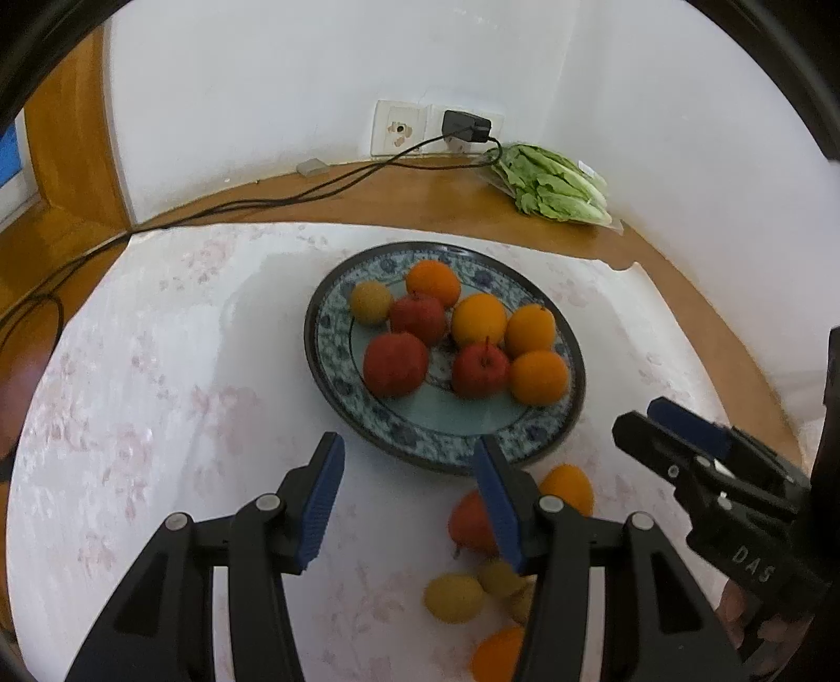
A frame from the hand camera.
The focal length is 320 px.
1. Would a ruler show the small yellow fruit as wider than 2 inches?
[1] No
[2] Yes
1
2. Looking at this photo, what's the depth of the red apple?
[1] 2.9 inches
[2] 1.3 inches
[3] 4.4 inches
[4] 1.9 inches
3
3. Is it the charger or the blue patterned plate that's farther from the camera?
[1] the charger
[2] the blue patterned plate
1
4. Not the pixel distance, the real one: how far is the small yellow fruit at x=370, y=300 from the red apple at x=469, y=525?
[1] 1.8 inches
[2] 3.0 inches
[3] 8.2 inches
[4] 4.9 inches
4
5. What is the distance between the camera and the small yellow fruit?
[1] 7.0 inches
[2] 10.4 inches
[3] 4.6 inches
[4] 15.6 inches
1
